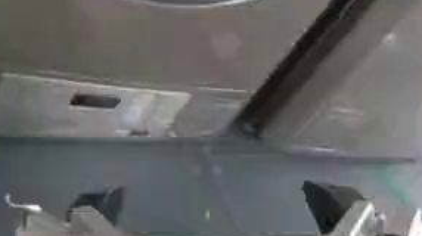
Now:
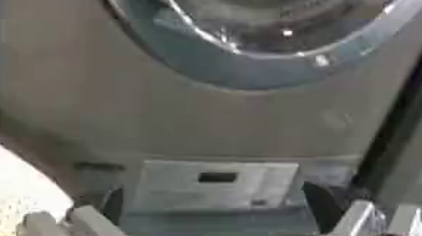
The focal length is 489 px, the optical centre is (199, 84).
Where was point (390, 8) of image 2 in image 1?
out of view
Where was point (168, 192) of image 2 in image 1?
[30, 114]
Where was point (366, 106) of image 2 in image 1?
[272, 39]
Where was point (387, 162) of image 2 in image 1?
[276, 100]
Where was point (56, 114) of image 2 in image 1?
out of view
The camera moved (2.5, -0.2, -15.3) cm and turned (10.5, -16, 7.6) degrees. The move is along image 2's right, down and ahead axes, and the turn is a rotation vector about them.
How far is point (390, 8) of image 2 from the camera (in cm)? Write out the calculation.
In image 1: out of view, so can't triangulate
Depth ≈ 71.0 cm
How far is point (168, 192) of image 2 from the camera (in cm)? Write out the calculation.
In image 1: (30, 114)
Lens distortion: small
Without the rotation = (30, 114) rotated by (-10.5, 16, -7.6) degrees = (181, 215)
Parallax in y = 215 - 192 = 23 px
Pixels from centre = 215 - 84 = 131 px
Depth = (focal length · move down - pixels from centre · move ahead) / parallax = (489 · (-0.2) - 131 · (-15.3)) / 23 = (-97.8 - (-2004.3)) / 23 = 1906.5 / 23 = 82.9 cm
